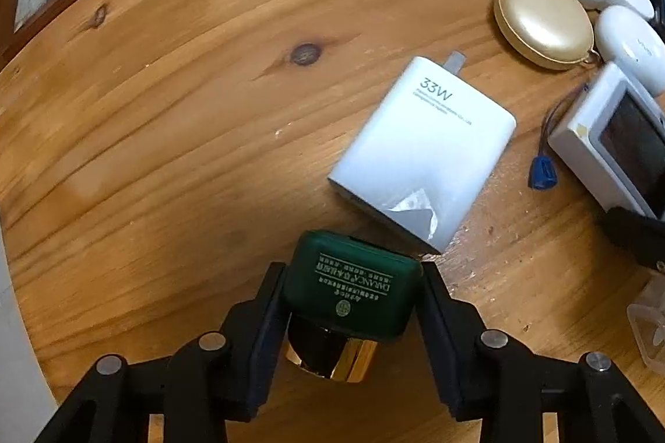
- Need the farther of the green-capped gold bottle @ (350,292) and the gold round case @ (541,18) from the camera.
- The gold round case.
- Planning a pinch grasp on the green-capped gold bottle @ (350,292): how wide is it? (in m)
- 0.036m.
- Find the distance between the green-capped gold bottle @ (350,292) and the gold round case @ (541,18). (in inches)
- 5.6in.
